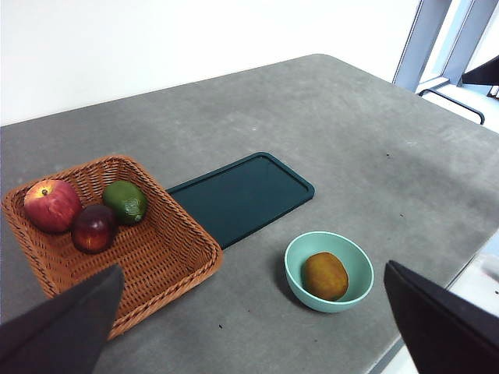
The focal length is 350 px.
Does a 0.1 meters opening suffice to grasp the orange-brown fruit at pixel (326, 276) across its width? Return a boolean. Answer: True
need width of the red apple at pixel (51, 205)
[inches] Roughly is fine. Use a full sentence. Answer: The real width of the red apple at pixel (51, 205) is roughly 3 inches.
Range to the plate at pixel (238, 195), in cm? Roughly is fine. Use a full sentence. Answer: Looking through the camera, the plate at pixel (238, 195) is about 64 centimeters away.
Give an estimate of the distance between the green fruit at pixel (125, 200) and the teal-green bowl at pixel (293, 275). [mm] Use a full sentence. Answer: From the green fruit at pixel (125, 200) to the teal-green bowl at pixel (293, 275) it is 269 millimeters.
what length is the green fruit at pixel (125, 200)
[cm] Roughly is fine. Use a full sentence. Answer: Measured along its longest side, the green fruit at pixel (125, 200) is about 8 centimeters.
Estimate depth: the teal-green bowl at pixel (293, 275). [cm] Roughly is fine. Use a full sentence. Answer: In this image, the depth of the teal-green bowl at pixel (293, 275) is roughly 51 centimeters.
